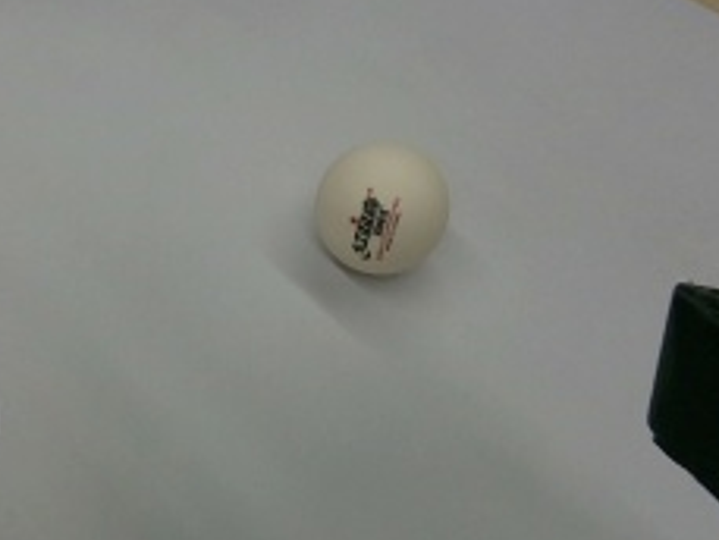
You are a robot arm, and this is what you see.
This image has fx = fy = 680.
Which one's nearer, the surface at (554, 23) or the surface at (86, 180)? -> surface at (86, 180)
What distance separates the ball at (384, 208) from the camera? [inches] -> 7.4
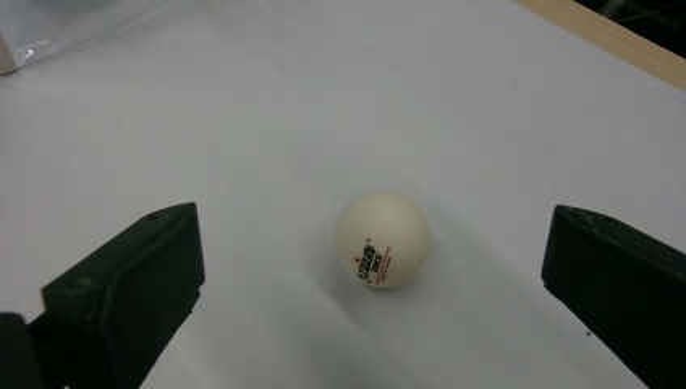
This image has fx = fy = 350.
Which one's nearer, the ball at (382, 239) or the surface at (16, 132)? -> ball at (382, 239)
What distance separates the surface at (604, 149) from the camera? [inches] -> 8.3
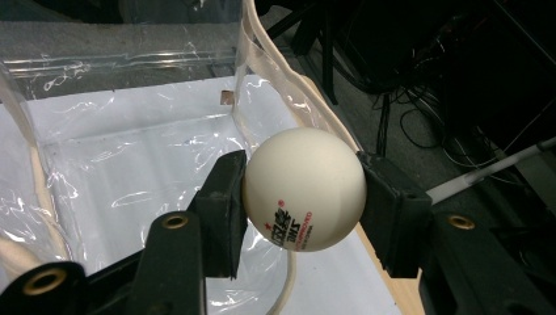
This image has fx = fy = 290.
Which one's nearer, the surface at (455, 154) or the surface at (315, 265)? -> surface at (315, 265)
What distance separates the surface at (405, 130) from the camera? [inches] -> 60.5
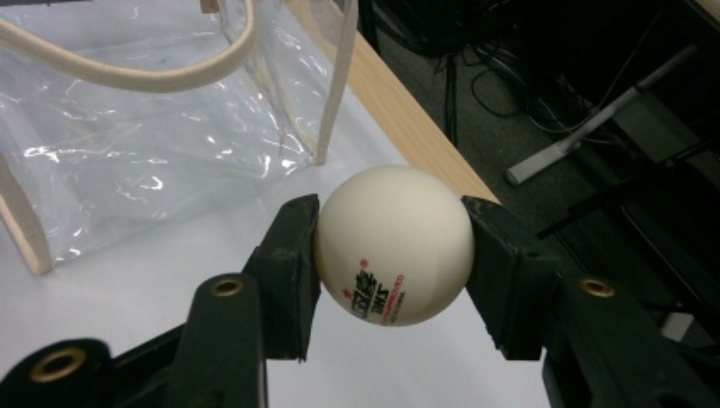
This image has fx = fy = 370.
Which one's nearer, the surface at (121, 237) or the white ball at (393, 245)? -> white ball at (393, 245)
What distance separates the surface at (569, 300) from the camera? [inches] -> 2.5
